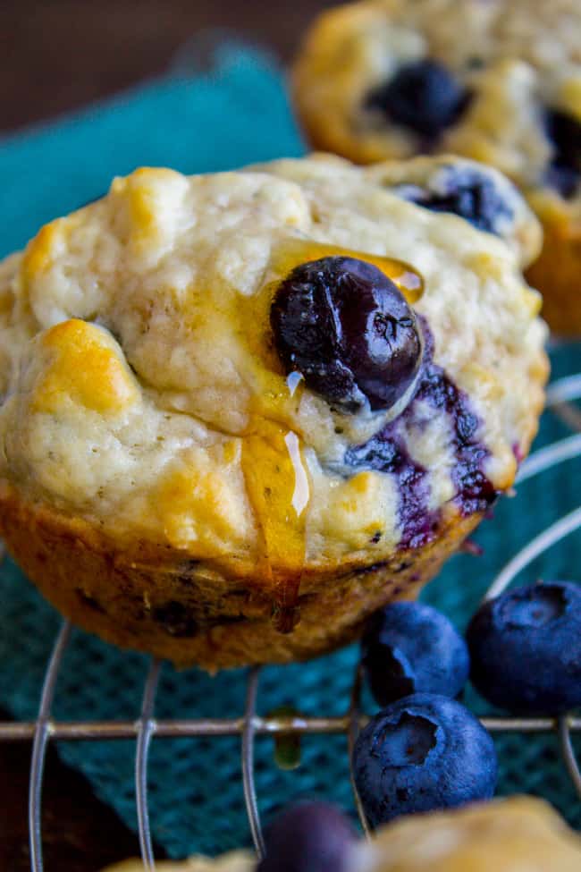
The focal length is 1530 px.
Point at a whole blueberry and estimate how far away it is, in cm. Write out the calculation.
Pixel: (347, 332)
Edges: (293, 271), (402, 394)
Size in the image = sqrt((402 - 293)**2 + (394 - 271)**2) = 164 px
Real size ~ 1.6 cm
Depth = focal length * real size / size in the image = 1530 * 1.6 / 164 = 14.9 cm
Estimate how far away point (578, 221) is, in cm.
20.2
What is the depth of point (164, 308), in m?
0.15
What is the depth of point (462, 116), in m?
0.21
